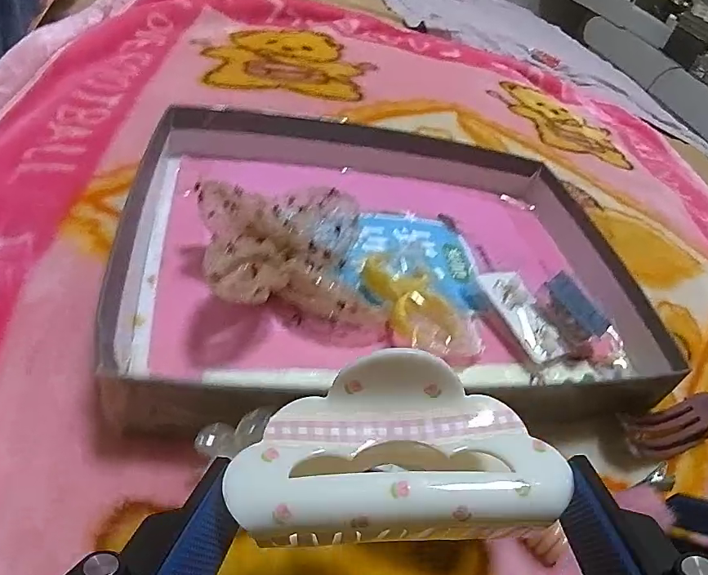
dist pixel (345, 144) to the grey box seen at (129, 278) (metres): 0.198
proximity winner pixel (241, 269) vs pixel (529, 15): pixel (241, 269)
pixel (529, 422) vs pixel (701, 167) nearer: pixel (529, 422)
